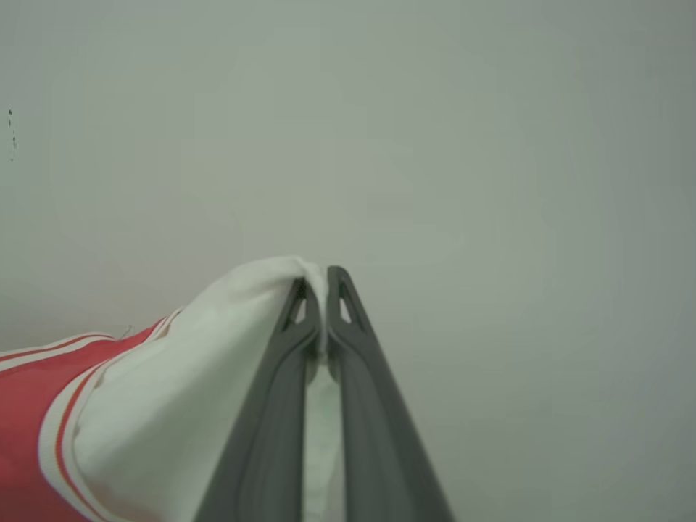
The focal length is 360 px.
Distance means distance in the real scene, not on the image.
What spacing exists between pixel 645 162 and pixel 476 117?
0.511 feet

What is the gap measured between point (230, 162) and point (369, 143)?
139 millimetres

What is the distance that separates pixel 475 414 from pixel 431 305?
120mm

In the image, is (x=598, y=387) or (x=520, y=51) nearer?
(x=520, y=51)

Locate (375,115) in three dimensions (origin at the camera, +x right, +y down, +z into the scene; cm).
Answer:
(2.5, -13.6, 33.0)

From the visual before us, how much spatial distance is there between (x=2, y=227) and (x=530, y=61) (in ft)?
1.952

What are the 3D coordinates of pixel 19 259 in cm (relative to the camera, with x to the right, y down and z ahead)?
(-39.6, -0.1, 38.4)

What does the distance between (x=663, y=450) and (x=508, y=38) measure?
16.83 inches

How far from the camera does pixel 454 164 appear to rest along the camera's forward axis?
1.086 feet

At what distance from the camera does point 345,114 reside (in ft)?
1.083

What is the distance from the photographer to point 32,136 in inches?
13.00

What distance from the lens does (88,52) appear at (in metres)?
0.319

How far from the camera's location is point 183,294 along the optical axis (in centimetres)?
36.7

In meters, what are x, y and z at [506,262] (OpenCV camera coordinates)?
(0.146, 0.001, 0.338)

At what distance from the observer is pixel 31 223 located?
0.372 m

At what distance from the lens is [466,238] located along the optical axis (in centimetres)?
33.6

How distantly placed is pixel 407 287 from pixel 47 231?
0.412m

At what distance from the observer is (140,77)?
1.061 ft

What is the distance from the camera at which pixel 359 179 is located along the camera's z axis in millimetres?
341
